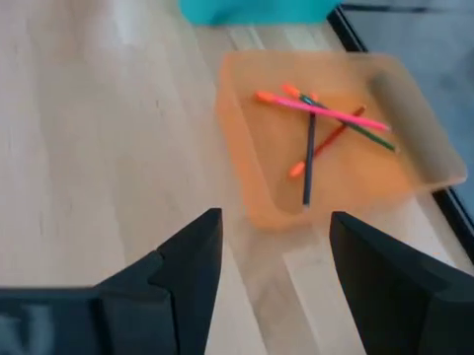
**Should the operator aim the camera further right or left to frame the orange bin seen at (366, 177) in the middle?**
Right.

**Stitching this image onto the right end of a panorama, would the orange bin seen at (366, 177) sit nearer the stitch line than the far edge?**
No.

